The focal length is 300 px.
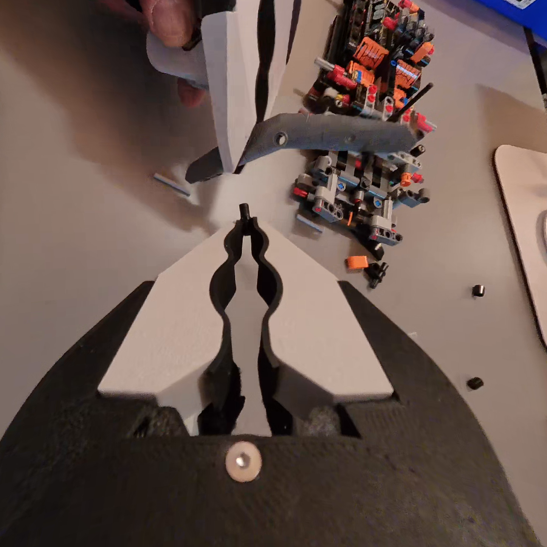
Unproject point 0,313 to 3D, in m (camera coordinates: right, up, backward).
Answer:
(-0.127, -0.018, -0.132)

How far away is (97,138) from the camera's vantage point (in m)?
0.16

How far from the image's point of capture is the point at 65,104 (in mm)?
156

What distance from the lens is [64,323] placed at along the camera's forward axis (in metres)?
0.14

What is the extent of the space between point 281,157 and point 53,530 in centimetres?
21.6

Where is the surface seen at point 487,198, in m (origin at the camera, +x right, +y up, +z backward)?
(0.211, 0.078, -0.320)

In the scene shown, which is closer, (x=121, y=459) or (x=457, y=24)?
(x=121, y=459)

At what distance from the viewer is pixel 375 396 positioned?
0.07 m

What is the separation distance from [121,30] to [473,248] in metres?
0.33

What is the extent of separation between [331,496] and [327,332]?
37 mm

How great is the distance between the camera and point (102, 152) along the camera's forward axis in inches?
6.37

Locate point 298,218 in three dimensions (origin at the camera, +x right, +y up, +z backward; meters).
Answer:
(0.016, 0.040, -0.213)

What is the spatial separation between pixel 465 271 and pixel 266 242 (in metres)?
0.24

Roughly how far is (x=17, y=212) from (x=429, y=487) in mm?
187

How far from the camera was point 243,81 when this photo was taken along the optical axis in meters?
0.12

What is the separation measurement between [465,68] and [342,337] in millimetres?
418

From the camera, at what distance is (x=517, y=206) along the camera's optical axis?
33.3cm

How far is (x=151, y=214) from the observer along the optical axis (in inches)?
6.66

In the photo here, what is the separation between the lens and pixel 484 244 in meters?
0.30
